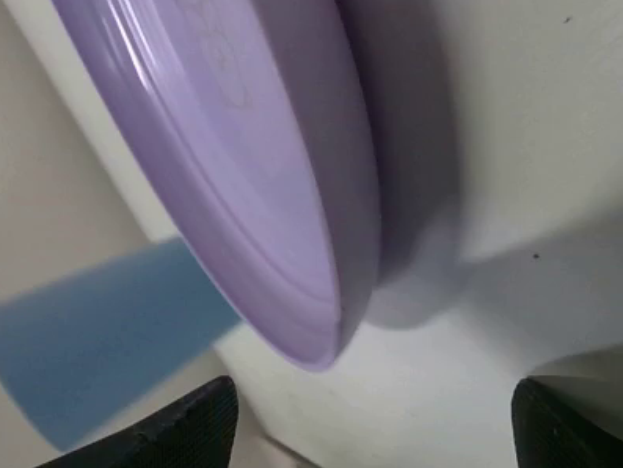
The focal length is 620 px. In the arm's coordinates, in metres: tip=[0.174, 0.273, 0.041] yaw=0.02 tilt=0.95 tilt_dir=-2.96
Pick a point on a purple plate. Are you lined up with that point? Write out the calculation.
Purple plate: at (212, 44)
Where the gripper would land if it went straight down: (466, 334)
Gap right in the picture ≈ -0.125 m
Gap up in the picture ≈ 0.016 m
Picture right, in the arm's axes = (cos(yaw), sin(yaw)) = (cos(0.02), sin(0.02)) = (1.000, 0.020)
Picture up, in the arm's axes = (-sin(yaw), cos(yaw)) = (-0.020, 1.000)
Move = gap right × picture right + gap up × picture up = -0.125 × (1.000, 0.020) + 0.016 × (-0.020, 1.000) = (-0.125, 0.013) m
New position = tip + move = (0.174, 0.273) + (-0.125, 0.013) = (0.049, 0.286) m
Distance to move = √((-0.125)² + 0.013²) = 0.126 m
Lined up (within 0.02 m)? 0.126 ≥ 0.02, so no
